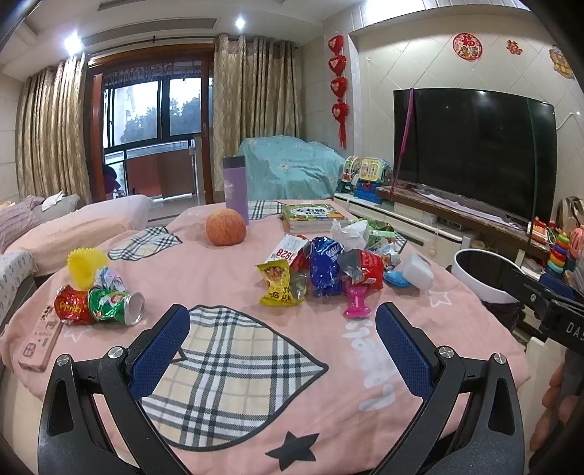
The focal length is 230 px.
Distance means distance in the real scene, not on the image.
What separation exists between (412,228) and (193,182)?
11.332ft

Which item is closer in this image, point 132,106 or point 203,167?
point 203,167

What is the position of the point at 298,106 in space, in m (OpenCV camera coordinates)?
(0.219, -1.689, 2.492)

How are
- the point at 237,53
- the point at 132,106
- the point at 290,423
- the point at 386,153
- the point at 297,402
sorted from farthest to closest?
the point at 132,106
the point at 237,53
the point at 386,153
the point at 297,402
the point at 290,423

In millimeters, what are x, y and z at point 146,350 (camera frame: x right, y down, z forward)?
(-50, 41, 66)

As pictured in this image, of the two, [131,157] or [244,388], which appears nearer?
[244,388]

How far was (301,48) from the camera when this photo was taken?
2163mm

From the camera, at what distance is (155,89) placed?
9.097 feet

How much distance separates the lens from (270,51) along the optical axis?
2.02m

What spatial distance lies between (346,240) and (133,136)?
13.352 feet

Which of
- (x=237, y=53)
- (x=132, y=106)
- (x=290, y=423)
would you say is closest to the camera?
(x=290, y=423)

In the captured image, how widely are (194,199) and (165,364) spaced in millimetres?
3777

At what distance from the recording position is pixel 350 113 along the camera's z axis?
5.870 feet

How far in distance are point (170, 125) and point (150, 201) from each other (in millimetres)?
2089

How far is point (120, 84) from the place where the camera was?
2316mm

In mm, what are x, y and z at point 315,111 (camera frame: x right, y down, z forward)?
(411, -1511, 2335)

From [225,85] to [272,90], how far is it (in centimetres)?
58.8

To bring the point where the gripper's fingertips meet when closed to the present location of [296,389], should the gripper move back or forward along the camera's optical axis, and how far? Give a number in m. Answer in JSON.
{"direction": "forward", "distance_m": 0.054}

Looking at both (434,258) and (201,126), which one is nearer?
(434,258)

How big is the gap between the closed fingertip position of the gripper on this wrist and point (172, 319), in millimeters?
65

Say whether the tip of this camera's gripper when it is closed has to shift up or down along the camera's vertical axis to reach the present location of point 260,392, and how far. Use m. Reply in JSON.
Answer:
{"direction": "down", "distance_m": 0.112}

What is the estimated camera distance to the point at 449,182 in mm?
1101

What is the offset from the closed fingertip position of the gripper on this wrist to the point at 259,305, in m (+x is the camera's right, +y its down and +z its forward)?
(-0.031, 0.057, 0.180)

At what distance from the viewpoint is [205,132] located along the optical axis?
2283 millimetres

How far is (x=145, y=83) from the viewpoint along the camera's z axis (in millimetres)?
2631

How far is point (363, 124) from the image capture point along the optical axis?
1.81 meters

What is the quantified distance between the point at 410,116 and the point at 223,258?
1530 millimetres
